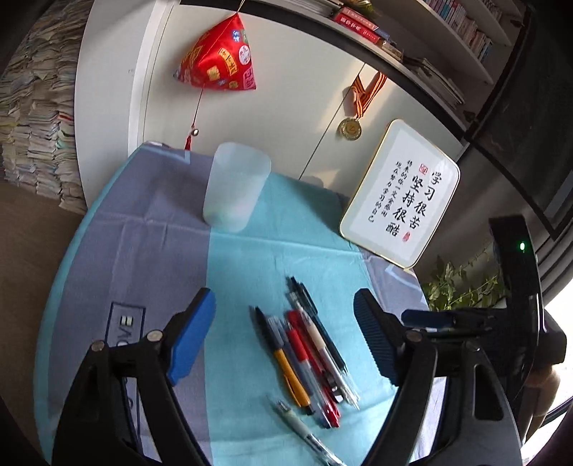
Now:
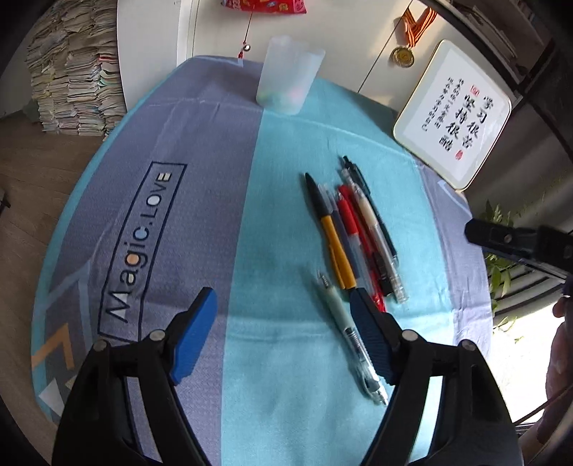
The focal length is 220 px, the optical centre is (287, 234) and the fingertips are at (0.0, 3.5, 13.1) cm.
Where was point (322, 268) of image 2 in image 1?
[279, 396]
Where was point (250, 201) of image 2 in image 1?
[209, 344]
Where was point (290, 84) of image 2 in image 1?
[236, 201]
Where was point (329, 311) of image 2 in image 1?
[290, 426]
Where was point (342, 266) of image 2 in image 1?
[297, 390]
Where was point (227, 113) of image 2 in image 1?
[176, 238]
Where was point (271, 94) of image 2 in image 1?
[218, 210]
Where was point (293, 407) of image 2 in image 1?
out of view
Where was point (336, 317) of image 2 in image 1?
[297, 429]
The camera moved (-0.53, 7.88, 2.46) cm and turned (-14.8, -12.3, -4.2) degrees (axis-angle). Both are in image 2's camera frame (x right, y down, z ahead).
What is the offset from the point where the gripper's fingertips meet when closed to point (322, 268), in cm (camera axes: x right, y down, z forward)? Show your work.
Match in image 1: (279, 396)
Lens distortion: too large to triangulate
Estimated depth: about 18.1 cm
Right of the camera = (x - centre x) * depth / focal length = (322 - 287) * 18.1 / 220 = 2.9 cm
Down from the camera = (y - centre y) * depth / focal length = (268 - 234) * 18.1 / 220 = 2.8 cm
From the fingertips = (right, down, depth) - fingertips = (2.9, 2.8, 18.1) - (0.0, 3.5, 13.1) = (2.9, -0.7, 5.0) cm
Is that point where the fingertips would close? no
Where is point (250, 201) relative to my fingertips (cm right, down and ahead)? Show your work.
Match in image 1: (209, 344)
Lens distortion: too large to triangulate
Estimated depth: about 18.9 cm
Right of the camera = (x - centre x) * depth / focal length = (250 - 287) * 18.9 / 220 = -3.2 cm
Down from the camera = (y - centre y) * depth / focal length = (201 - 234) * 18.9 / 220 = -2.8 cm
From the fingertips = (right, down, depth) - fingertips = (-3.2, -2.8, 18.9) - (0.0, 3.5, 13.1) = (-3.2, -6.3, 5.8) cm
Is that point where the fingertips would close? no
